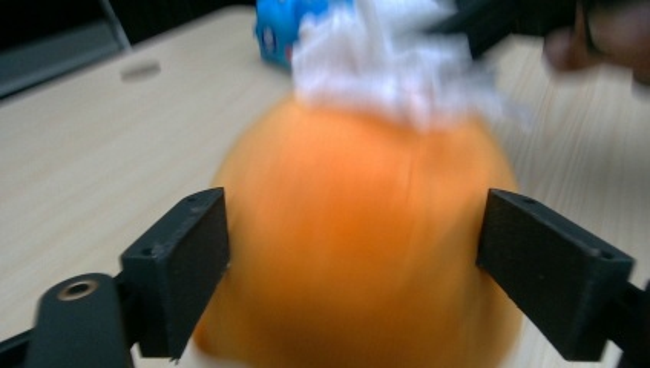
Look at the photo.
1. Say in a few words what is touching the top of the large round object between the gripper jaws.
a crumpled white material
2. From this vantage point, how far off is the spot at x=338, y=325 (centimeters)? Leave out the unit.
8.1
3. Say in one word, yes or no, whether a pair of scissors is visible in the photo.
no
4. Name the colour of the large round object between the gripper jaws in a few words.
orange
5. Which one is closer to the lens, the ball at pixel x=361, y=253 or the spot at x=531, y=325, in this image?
ball at pixel x=361, y=253
